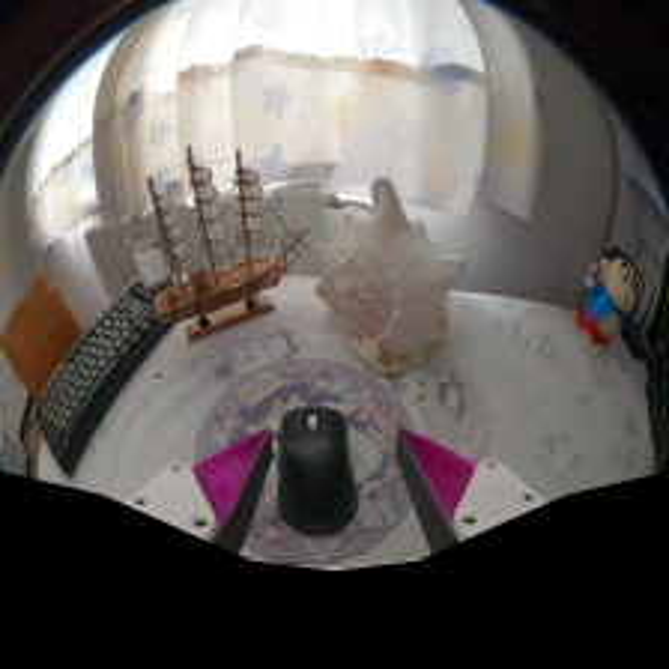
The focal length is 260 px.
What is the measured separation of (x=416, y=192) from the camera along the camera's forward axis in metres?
0.44

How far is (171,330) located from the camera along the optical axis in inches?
13.10

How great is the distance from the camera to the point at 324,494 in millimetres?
171

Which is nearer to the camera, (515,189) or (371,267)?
(371,267)

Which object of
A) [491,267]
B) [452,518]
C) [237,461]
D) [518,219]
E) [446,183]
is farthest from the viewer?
[491,267]

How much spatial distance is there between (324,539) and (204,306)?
28.1 centimetres

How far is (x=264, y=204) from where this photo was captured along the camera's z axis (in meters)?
0.26

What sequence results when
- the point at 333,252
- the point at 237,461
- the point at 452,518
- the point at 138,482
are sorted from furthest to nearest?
the point at 333,252, the point at 138,482, the point at 237,461, the point at 452,518

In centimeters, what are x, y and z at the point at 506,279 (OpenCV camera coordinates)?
(52.2, -16.5, 66.0)

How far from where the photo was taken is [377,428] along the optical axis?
0.25 m

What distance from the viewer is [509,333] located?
1.167 feet

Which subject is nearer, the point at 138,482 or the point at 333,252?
the point at 138,482

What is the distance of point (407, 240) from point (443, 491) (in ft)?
0.78

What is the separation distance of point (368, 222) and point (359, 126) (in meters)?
0.27

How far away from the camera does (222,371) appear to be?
289mm

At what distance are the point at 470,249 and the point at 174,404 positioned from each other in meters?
0.74

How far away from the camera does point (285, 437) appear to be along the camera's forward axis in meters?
0.21

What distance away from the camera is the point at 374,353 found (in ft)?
0.98

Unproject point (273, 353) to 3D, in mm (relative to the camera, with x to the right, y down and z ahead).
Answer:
(-75, 25, 313)

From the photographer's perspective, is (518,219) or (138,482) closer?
(138,482)

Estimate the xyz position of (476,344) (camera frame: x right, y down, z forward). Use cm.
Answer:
(20.3, 1.7, 33.7)

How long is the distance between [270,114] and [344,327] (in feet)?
1.47

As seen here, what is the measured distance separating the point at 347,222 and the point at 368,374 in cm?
18.6
